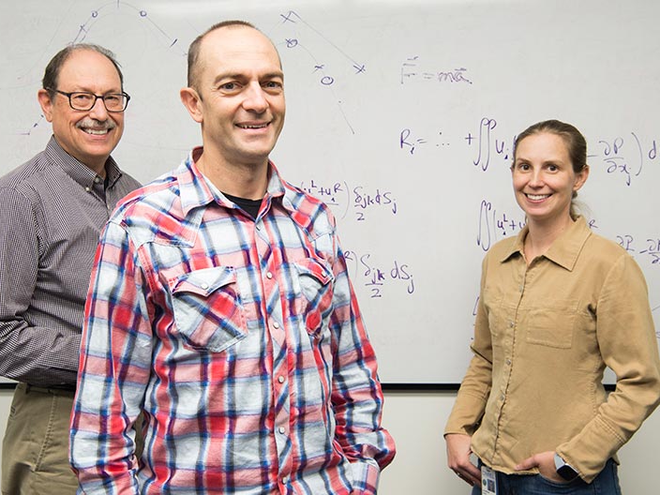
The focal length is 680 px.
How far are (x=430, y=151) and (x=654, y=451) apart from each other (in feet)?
3.90

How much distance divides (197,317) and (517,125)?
143cm

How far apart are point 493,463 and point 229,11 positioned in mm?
1576

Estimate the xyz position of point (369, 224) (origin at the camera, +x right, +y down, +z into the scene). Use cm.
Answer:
(13, -7, 221)

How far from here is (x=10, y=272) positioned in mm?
1432

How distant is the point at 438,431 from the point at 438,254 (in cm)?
58

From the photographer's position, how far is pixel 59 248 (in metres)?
1.49

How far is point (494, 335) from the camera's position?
1.77 m

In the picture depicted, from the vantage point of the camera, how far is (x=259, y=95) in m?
1.13

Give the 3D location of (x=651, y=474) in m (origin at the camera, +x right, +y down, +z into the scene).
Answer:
(1.02, 0.72, 2.19)

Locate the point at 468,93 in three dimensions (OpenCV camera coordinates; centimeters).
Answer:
(44, -49, 216)

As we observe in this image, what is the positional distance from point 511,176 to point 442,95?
1.10 ft

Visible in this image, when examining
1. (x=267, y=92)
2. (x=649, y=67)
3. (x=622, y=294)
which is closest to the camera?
(x=267, y=92)

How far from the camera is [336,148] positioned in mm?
2200

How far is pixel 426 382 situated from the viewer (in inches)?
87.4

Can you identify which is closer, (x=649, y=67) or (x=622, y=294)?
(x=622, y=294)

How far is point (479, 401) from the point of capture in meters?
1.90

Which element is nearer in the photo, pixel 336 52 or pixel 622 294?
pixel 622 294

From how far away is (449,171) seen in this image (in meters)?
2.18

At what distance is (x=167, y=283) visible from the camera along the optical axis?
3.54 ft

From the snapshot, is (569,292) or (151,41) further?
(151,41)

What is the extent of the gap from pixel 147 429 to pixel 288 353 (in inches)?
10.3

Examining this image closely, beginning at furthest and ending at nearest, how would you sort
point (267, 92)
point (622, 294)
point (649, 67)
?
point (649, 67) > point (622, 294) > point (267, 92)
